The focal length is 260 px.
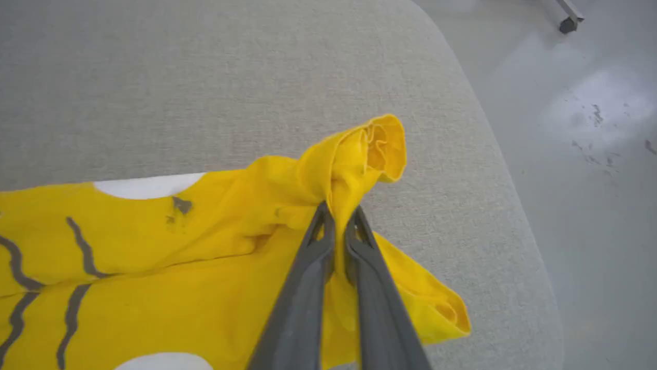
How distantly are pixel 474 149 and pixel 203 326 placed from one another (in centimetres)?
25.9

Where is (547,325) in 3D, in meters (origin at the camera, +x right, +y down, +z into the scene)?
(0.167, 0.107, 0.188)

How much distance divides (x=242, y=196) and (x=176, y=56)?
0.534ft

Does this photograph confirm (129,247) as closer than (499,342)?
Yes

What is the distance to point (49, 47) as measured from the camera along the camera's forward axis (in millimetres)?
216

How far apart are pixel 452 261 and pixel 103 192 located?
0.816 feet

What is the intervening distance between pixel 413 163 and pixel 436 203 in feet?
0.13

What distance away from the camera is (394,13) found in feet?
1.05

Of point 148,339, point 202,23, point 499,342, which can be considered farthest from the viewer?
point 202,23

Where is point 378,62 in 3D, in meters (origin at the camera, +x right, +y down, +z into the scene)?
(0.053, -0.130, 0.271)

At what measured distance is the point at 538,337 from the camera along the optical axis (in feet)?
0.60

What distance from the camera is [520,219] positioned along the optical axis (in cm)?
22.0

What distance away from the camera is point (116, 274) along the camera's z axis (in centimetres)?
15.3

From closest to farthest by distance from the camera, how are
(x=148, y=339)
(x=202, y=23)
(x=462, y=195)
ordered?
(x=148, y=339) < (x=462, y=195) < (x=202, y=23)

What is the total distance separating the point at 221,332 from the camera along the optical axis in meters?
0.15

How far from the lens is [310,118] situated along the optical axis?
0.22m

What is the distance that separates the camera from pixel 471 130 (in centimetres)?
25.0

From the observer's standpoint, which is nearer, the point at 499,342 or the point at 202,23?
the point at 499,342

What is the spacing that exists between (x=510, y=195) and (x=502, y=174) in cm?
2.0

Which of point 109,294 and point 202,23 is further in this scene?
point 202,23

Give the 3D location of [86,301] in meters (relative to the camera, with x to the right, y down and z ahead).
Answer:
(-0.142, 0.068, 0.144)

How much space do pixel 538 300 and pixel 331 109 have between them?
230 millimetres

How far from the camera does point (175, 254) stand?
15.6cm
